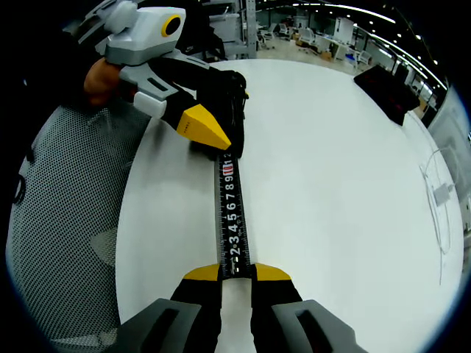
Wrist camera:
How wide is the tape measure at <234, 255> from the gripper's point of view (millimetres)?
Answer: 22 millimetres
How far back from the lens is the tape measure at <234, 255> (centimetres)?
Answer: 10.9 centimetres
